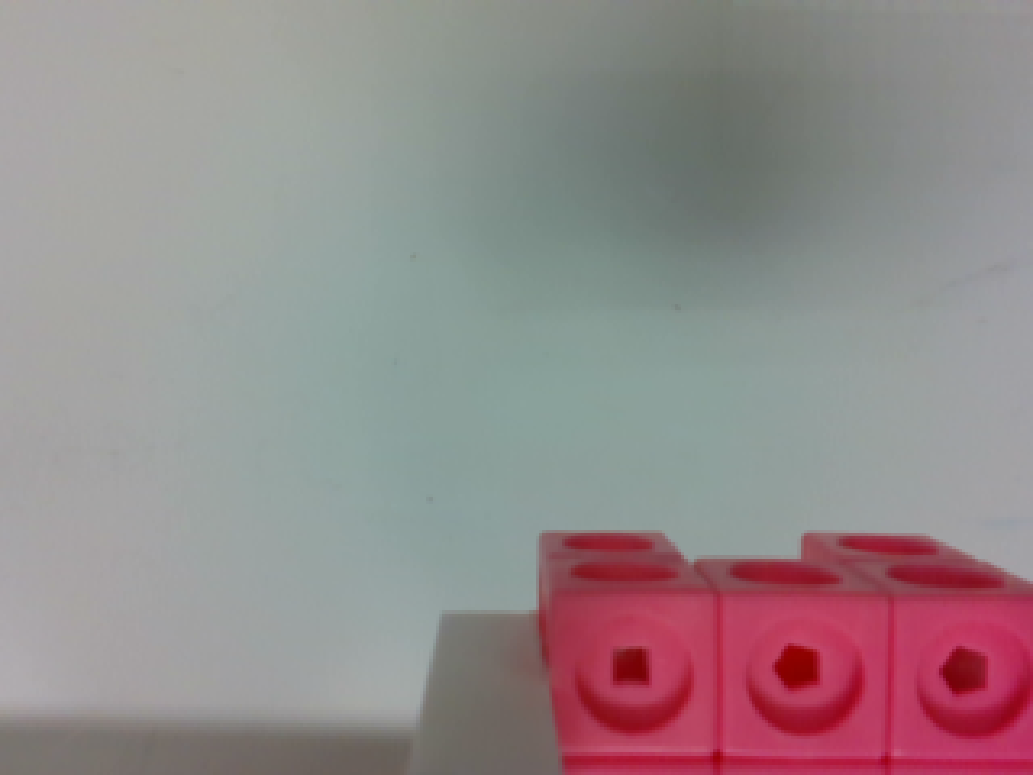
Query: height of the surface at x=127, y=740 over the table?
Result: approximately 0.0 inches
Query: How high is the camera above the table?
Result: approximately 9.4 inches
